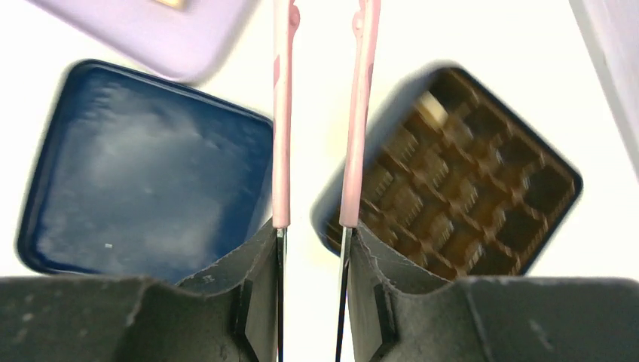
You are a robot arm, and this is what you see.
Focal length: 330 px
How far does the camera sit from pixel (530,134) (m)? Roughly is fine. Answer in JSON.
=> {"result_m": 0.28}
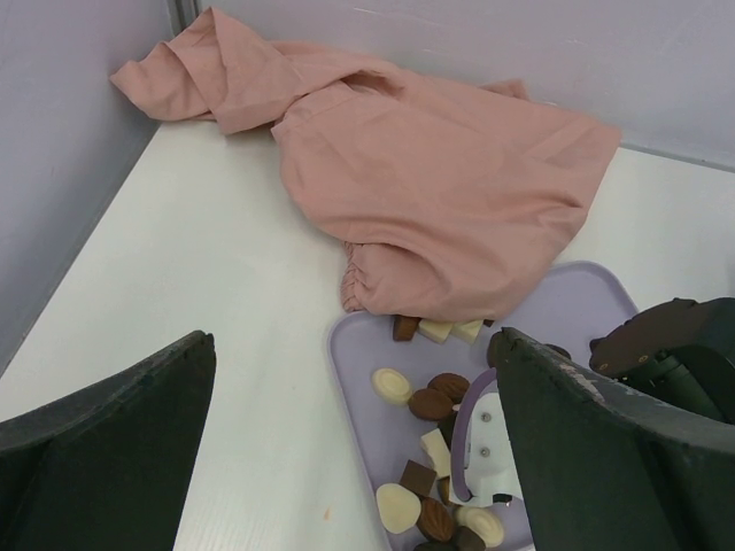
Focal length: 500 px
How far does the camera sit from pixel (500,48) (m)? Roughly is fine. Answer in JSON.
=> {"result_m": 0.60}
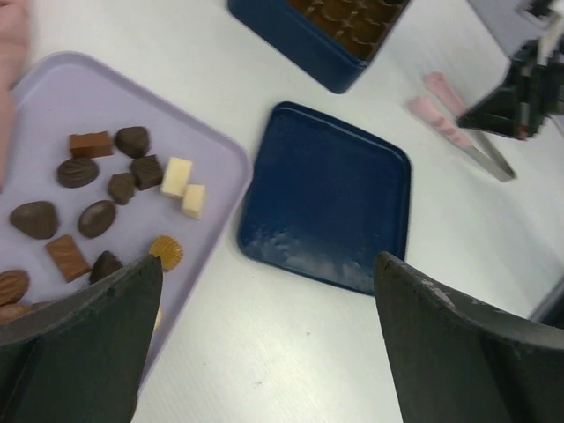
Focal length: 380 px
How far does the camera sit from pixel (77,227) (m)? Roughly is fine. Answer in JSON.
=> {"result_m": 0.32}
